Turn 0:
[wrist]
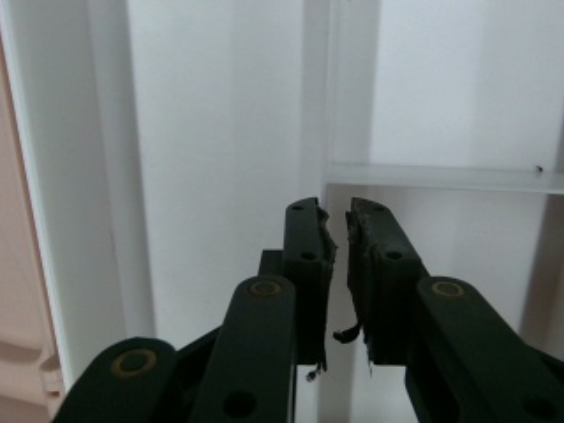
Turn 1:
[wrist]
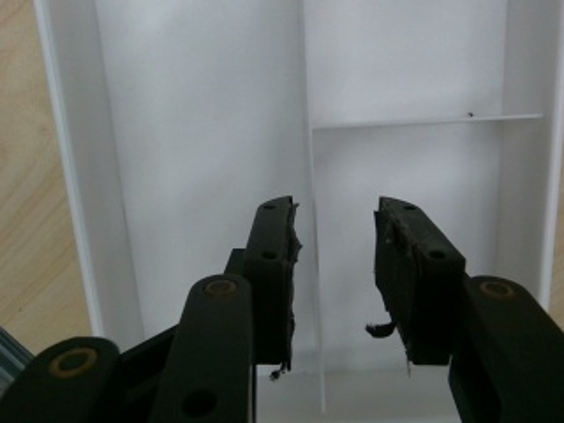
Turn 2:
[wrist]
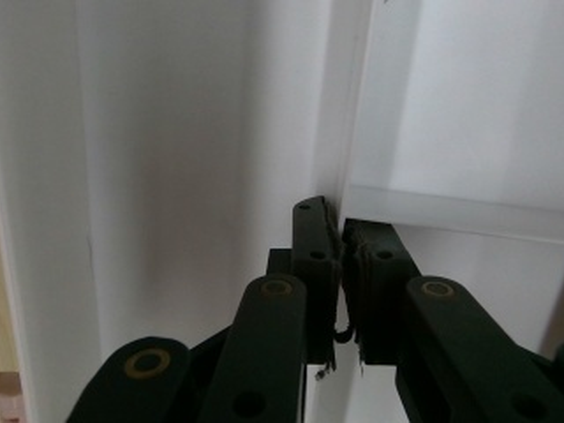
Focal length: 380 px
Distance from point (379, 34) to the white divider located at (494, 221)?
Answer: 0.076 meters
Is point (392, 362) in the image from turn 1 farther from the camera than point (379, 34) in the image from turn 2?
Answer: yes
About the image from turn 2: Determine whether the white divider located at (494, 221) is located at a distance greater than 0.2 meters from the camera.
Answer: no
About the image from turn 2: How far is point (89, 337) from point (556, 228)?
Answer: 0.201 meters
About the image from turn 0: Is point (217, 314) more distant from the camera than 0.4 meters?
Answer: no
